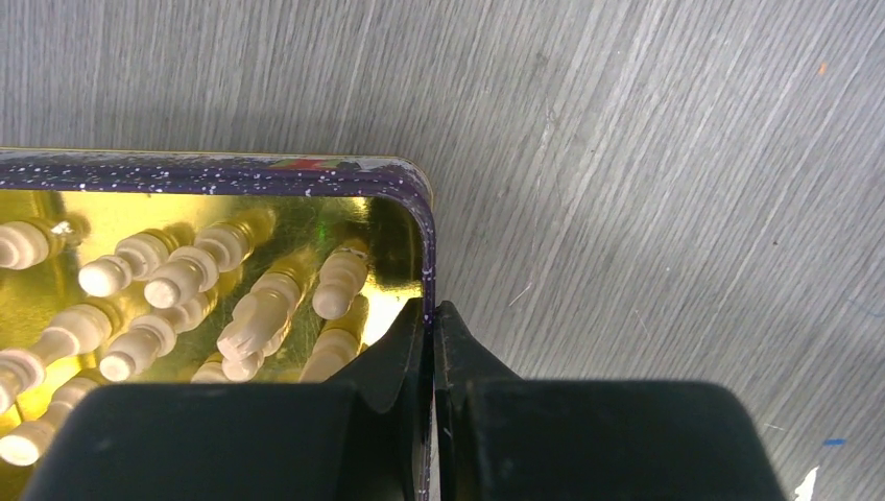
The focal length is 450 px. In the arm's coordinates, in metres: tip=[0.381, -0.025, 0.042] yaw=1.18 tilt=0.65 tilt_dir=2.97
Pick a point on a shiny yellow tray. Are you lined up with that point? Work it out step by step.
Shiny yellow tray: at (209, 172)
Where the gripper would land if it went straight down: (441, 283)
Gap right in the picture ~ -0.046 m
Gap up in the picture ~ 0.047 m
Picture right, in the arm's axes = (cos(yaw), sin(yaw)) = (cos(1.18), sin(1.18)) = (0.381, 0.925)
Picture up, in the arm's axes = (-sin(yaw), cos(yaw)) = (-0.925, 0.381)
Move = gap right * picture right + gap up * picture up = -0.046 * (0.381, 0.925) + 0.047 * (-0.925, 0.381) = (-0.061, -0.025) m
New position = tip + move = (0.381, -0.025) + (-0.061, -0.025) = (0.320, -0.050) m
Length of the move = sqrt((-0.061)**2 + (-0.025)**2) = 0.066 m
Lined up (within 0.02 m)? 0.066 >= 0.02, so no
